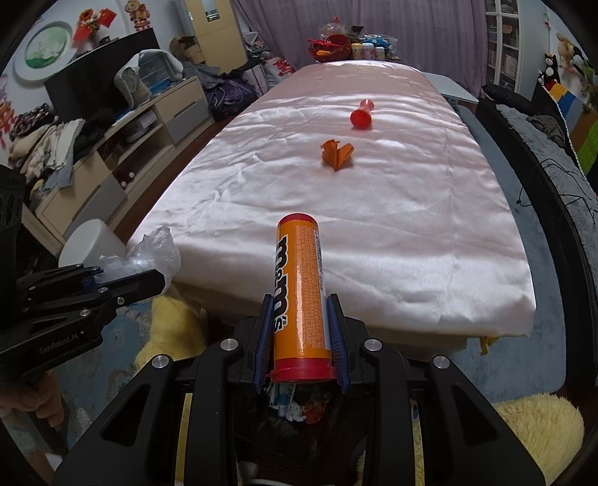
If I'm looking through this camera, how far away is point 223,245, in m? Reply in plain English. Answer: The camera sees point 223,245 at a depth of 0.243 m.
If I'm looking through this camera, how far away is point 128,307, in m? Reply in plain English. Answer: The camera sees point 128,307 at a depth of 0.699 m.
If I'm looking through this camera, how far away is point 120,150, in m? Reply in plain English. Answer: The camera sees point 120,150 at a depth of 1.061 m.
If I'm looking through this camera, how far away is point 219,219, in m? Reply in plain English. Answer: The camera sees point 219,219 at a depth of 0.274 m.
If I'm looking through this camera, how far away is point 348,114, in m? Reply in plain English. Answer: The camera sees point 348,114 at a depth of 0.393 m.
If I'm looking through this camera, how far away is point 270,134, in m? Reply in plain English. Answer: The camera sees point 270,134 at a depth of 0.392 m.
